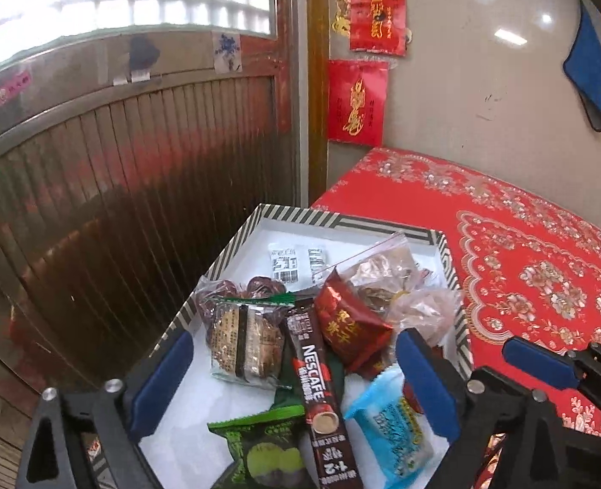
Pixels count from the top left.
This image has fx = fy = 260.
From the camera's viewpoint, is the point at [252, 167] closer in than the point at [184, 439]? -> No
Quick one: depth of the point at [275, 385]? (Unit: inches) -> 6.4
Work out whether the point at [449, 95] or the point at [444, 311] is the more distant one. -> point at [449, 95]
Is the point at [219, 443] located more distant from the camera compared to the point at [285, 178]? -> No
